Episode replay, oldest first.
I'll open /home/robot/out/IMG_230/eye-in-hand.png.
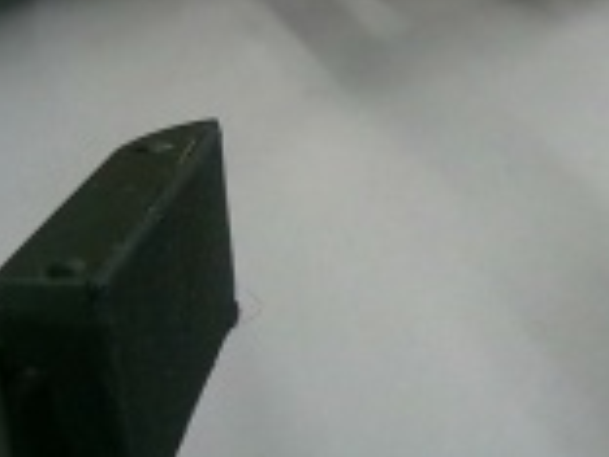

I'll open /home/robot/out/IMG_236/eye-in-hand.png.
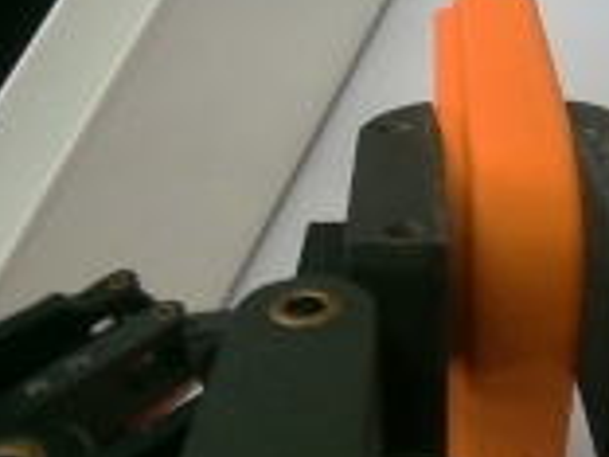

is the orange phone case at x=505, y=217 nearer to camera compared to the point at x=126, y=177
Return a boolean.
true
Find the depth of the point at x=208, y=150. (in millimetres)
345
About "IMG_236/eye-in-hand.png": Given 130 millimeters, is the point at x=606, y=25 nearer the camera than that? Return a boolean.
false
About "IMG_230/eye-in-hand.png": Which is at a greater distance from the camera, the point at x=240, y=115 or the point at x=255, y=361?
point at x=240, y=115
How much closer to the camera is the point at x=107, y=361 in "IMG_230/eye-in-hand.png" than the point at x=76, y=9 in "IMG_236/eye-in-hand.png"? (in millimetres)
322
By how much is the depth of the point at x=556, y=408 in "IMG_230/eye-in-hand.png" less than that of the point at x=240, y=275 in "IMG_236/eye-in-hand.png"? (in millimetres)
232
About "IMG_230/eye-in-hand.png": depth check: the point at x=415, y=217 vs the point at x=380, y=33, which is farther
point at x=380, y=33
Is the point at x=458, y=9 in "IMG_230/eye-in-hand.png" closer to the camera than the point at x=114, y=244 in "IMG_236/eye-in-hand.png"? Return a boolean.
true
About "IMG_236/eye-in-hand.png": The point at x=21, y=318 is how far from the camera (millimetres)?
219
